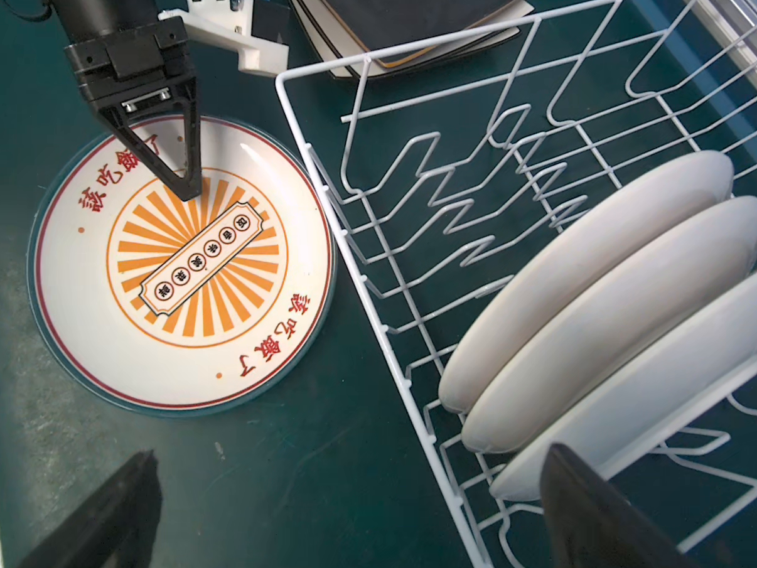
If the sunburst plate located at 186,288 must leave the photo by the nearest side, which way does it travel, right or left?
Left

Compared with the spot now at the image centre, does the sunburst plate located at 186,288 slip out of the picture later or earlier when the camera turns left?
Later

